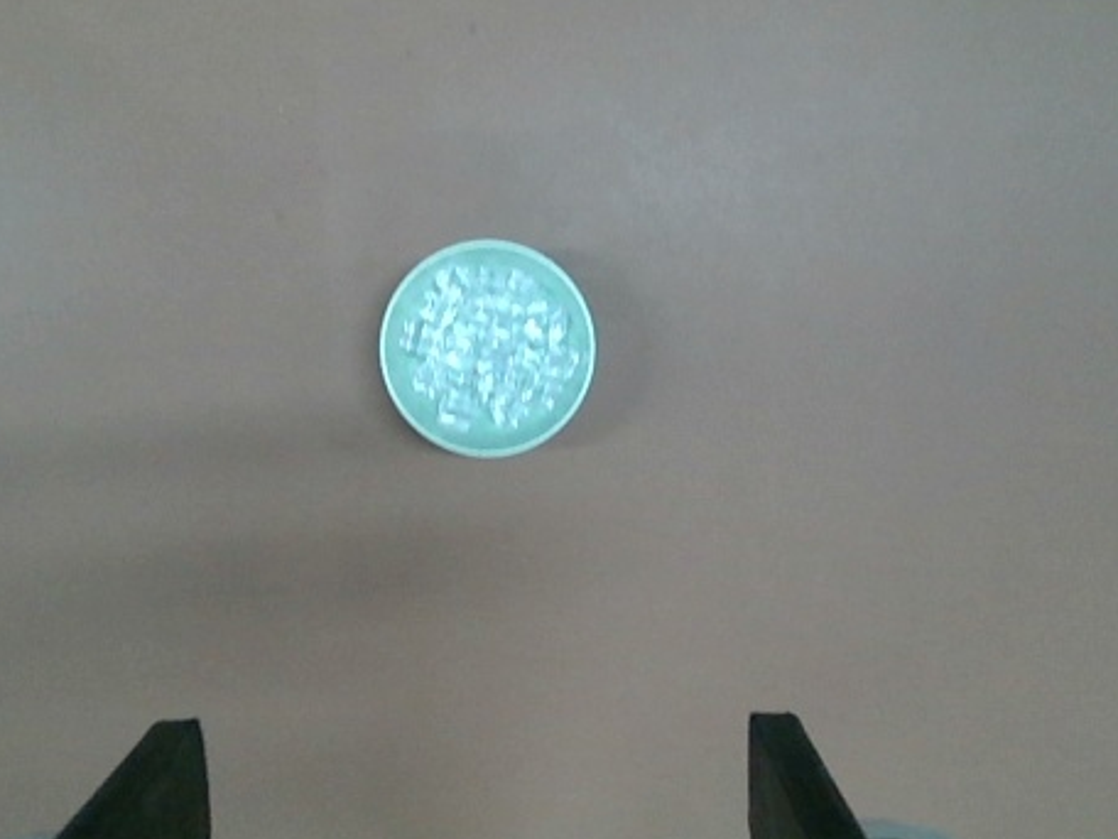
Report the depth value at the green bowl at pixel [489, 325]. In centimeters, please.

It's about 62.0cm away.

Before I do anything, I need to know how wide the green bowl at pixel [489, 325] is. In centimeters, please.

Roughly 13.6cm.

